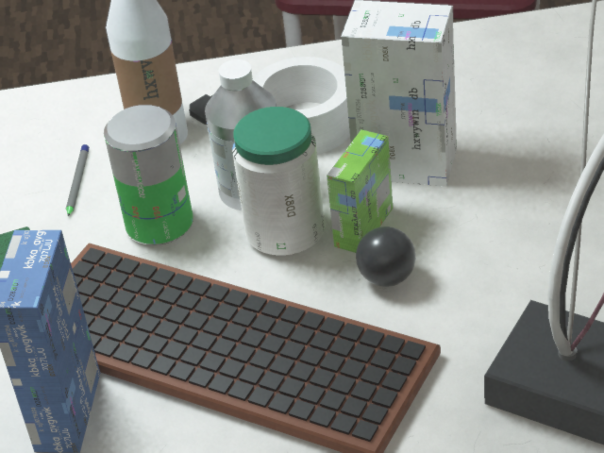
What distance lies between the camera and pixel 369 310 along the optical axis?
4.267 feet

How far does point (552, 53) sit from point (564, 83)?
0.055 metres

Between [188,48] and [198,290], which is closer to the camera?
[198,290]

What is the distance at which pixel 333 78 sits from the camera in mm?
1494

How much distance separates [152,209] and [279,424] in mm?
268

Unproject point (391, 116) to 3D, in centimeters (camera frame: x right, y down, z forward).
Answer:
(8.3, -10.3, 137.5)

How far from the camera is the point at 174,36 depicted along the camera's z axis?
323.8 cm

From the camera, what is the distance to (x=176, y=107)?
1.478m

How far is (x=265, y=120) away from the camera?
1.316 meters

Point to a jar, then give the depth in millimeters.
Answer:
(278, 180), 1298 millimeters

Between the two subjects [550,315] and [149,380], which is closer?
[550,315]

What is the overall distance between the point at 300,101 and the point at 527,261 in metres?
0.335

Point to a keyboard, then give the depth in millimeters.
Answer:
(249, 352), 1253 millimeters

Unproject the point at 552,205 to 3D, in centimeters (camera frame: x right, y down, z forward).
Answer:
(23.5, -2.0, 138.3)

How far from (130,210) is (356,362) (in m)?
0.276

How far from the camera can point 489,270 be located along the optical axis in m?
1.325

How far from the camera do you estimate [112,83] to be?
5.241 ft

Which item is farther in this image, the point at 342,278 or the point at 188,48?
the point at 188,48

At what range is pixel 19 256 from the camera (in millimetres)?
1143
